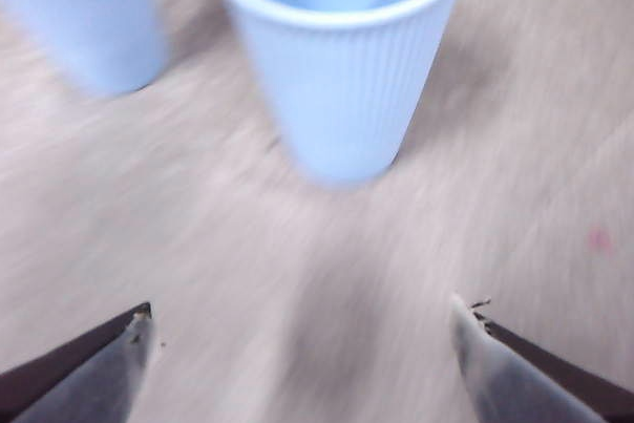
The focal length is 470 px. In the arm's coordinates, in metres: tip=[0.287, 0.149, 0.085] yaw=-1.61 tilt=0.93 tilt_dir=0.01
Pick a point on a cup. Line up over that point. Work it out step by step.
Cup: pixel (341, 47)
Going straight down, the gripper lands at: (314, 377)
Offset right in the picture ≈ 0.012 m
Offset up in the picture ≈ 0.072 m
Picture right, in the arm's axes = (cos(yaw), sin(yaw)) = (cos(-1.61), sin(-1.61)) = (-0.039, -0.999)
Picture up, in the arm's axes = (-sin(yaw), cos(yaw)) = (0.999, -0.039)
Move = offset right × picture right + offset up × picture up = 0.012 × (-0.039, -0.999) + 0.072 × (0.999, -0.039) = (0.071, -0.015) m
Goal = tip + move = (0.287, 0.149) + (0.071, -0.015) = (0.358, 0.134) m
Length of the move = √(0.071² + (-0.015)²) = 0.073 m
Lined up before moving (within 0.02 m)? 0.073 ≥ 0.02, so no
